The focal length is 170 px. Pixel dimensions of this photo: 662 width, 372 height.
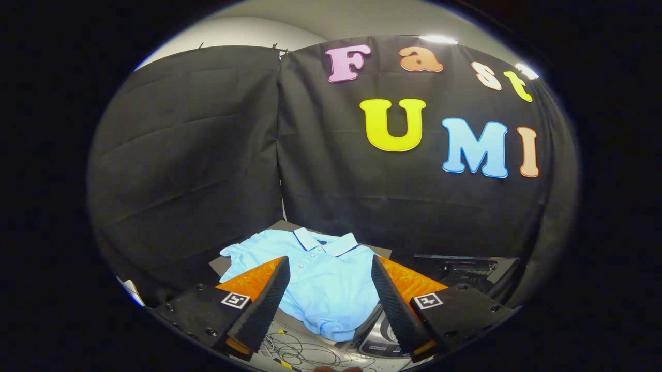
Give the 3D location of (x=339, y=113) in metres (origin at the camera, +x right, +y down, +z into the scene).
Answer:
(0.020, -0.433, 0.761)

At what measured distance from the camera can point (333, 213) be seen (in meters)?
0.962

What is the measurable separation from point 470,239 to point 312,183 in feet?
3.232

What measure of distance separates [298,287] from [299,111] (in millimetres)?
866

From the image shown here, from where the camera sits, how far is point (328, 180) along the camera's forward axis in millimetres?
894

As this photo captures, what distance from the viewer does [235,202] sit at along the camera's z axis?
2.491 ft

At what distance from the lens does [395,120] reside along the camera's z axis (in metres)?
0.700

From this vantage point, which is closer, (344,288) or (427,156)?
(344,288)

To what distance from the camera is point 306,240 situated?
360mm

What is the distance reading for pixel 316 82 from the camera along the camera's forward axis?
71.0cm

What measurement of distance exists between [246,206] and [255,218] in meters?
0.101

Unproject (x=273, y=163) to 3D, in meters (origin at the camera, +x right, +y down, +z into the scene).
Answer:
(-0.350, -0.165, 0.891)

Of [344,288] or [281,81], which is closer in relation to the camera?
[344,288]

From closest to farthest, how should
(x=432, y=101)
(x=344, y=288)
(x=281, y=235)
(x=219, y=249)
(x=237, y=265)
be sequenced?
(x=344, y=288) < (x=237, y=265) < (x=281, y=235) < (x=432, y=101) < (x=219, y=249)

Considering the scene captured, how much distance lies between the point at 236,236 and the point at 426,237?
106.5 cm

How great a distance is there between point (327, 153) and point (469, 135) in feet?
2.430

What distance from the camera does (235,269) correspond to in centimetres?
26.0

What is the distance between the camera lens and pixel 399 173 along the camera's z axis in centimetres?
77.0

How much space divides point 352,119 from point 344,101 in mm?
126

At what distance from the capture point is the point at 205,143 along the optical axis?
562 millimetres

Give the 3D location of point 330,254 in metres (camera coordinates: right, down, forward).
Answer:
(-0.011, 0.155, 0.319)

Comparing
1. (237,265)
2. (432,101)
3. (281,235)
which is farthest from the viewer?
(432,101)
